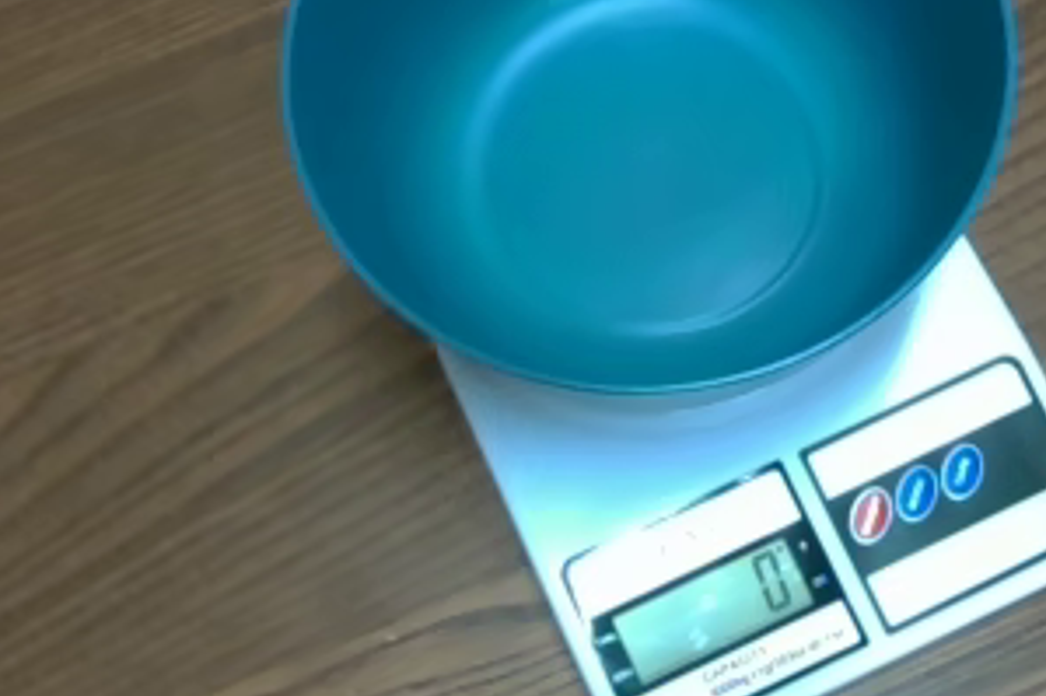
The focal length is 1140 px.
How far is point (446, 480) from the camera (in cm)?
34.0
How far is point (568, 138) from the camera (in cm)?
32.1
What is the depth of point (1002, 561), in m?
0.313
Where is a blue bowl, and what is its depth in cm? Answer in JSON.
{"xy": [655, 43], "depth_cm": 32.6}
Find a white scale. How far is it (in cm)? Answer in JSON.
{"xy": [781, 526], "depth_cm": 31.3}
